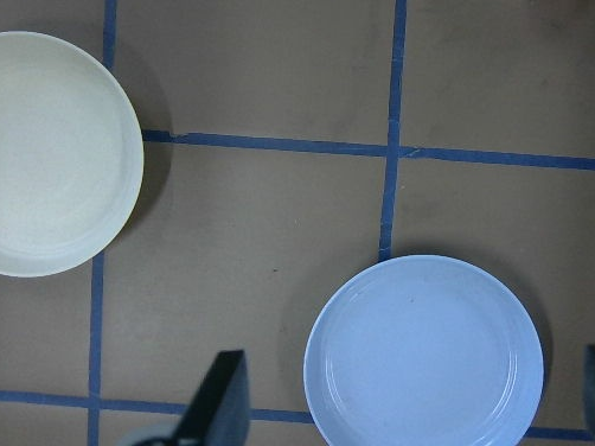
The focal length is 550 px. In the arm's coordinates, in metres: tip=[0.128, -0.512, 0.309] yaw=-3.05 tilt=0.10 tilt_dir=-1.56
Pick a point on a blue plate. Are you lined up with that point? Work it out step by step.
Blue plate: pixel (422, 356)
Going straight down, the gripper lands at: (385, 229)
Offset right in the image ~ 0.030 m
Offset up in the image ~ -0.113 m
Image right, in the arm's axes = (cos(yaw), sin(yaw)) = (cos(-3.05), sin(-3.05)) = (-0.996, -0.091)
Image up, in the arm's axes = (-sin(yaw), cos(yaw)) = (0.091, -0.996)
Move = offset right * image right + offset up * image up = 0.030 * (-0.996, -0.091) + (-0.113) * (0.091, -0.996) = (-0.040, 0.110) m
Goal = tip + move = (0.128, -0.512) + (-0.040, 0.110) = (0.088, -0.402) m
Length of the move = sqrt((-0.040)**2 + 0.110**2) = 0.117 m
Lined up (within 0.02 m)? 0.117 >= 0.02, so no
